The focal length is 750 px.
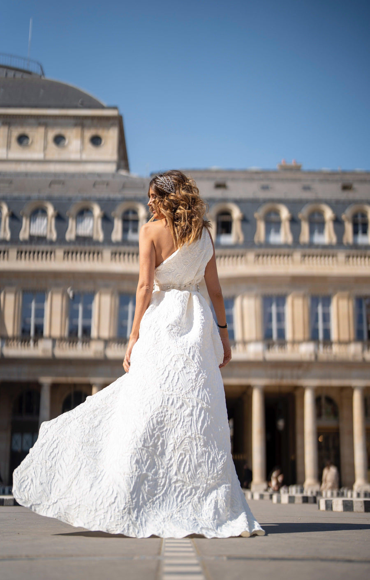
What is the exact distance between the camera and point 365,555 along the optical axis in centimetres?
410

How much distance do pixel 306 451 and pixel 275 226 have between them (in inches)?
383

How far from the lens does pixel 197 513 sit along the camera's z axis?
505cm

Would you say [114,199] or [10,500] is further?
[114,199]

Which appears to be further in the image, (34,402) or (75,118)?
(75,118)

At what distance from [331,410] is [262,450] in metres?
5.13

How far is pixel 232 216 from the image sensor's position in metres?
32.5

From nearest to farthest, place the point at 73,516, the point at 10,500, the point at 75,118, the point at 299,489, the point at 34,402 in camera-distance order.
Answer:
the point at 73,516 < the point at 10,500 < the point at 299,489 < the point at 34,402 < the point at 75,118

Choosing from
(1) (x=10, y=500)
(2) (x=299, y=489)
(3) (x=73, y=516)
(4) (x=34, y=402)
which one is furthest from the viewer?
(4) (x=34, y=402)

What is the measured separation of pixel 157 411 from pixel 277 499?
1165cm

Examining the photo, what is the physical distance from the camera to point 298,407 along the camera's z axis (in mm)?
30938

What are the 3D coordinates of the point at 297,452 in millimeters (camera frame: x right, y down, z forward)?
(4617, 6685, 30609)

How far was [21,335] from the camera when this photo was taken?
30.2 meters

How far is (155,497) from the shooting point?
5059 millimetres

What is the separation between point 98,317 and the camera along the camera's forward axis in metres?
30.5

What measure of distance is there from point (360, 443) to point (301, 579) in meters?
27.1

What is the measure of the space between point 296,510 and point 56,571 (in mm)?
8164

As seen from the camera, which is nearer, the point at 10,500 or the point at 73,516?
the point at 73,516

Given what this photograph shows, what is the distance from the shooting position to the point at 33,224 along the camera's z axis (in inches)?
1273

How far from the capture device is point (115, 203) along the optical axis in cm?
3272

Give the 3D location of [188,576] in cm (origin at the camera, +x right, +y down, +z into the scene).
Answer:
(2, 123, 320)

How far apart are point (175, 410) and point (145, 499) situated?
0.68 m

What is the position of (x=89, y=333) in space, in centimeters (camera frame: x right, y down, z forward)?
(-391, 178, 3047)
